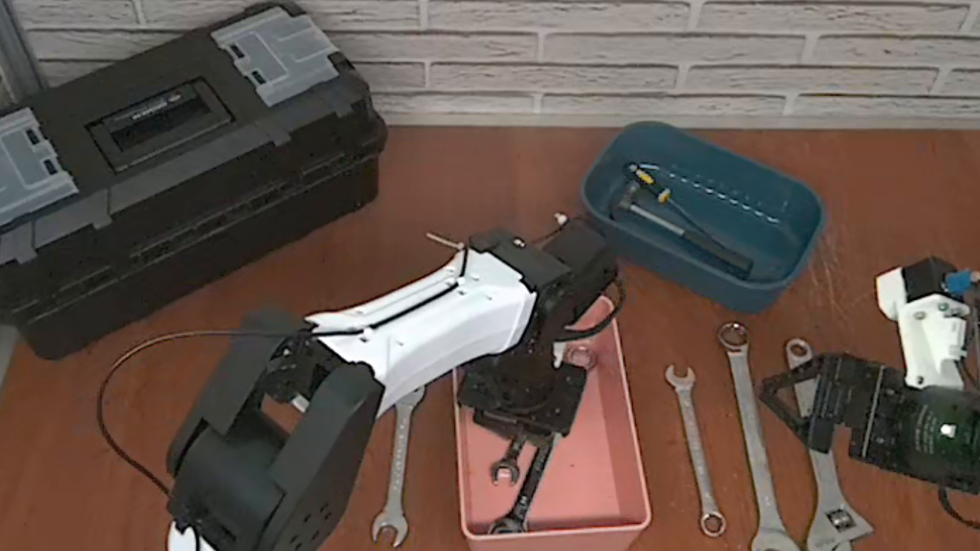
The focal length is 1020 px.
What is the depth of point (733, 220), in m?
1.14
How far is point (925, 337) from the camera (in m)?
0.70
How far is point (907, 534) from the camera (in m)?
0.91
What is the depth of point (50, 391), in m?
1.00
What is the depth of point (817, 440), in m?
0.67
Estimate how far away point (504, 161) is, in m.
1.20
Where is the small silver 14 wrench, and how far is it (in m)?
(711, 519), 0.913 m
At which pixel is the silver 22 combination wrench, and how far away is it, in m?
(772, 541), 0.904 m
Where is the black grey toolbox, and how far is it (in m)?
(83, 205), 0.921 m
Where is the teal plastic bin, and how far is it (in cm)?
(691, 213), 113.7 cm
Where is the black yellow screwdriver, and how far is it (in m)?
(639, 169), 1.161 m
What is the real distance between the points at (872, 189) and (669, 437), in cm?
48.3
